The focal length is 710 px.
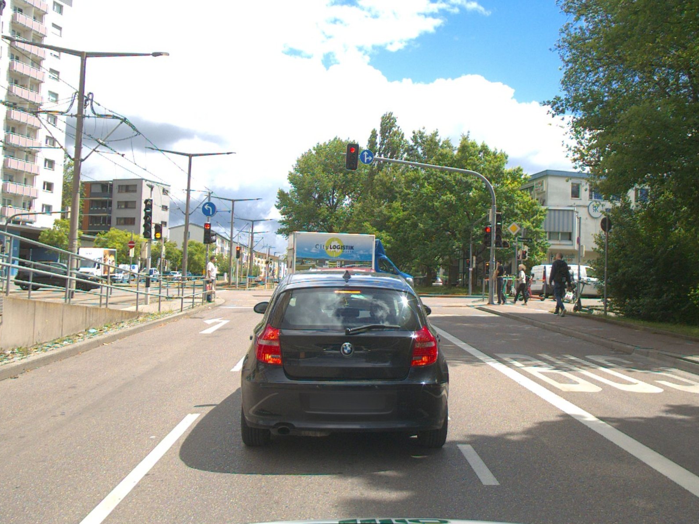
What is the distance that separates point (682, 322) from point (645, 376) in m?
9.90

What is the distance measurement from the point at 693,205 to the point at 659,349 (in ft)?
34.7

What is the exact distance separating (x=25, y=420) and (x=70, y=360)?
13.9 ft

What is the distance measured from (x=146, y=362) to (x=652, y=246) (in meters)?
15.9

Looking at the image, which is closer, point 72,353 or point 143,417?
point 143,417

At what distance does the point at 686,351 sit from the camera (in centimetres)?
1237

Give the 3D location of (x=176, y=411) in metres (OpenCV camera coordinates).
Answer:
(-1.77, 1.45, 7.23)

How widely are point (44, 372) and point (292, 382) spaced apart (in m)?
5.82

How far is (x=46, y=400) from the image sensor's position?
7.76m

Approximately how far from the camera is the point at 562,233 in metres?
62.4

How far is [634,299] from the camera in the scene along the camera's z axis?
72.1 feet

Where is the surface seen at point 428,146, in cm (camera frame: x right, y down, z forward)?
(781, -1086, 6934)

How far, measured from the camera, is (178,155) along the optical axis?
5275cm

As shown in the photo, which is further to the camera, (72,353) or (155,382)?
(72,353)

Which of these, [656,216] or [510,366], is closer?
[510,366]

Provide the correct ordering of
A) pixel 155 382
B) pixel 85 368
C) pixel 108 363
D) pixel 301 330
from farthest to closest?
pixel 108 363, pixel 85 368, pixel 155 382, pixel 301 330

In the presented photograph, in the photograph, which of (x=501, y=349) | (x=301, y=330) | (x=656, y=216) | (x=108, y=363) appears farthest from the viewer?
(x=656, y=216)

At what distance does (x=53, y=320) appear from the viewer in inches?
471

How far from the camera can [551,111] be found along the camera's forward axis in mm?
16670

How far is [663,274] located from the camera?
20.1 m

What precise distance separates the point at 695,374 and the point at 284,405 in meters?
7.91

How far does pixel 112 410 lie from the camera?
7.26 m

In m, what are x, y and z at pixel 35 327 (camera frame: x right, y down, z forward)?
(-5.00, 0.99, 11.30)
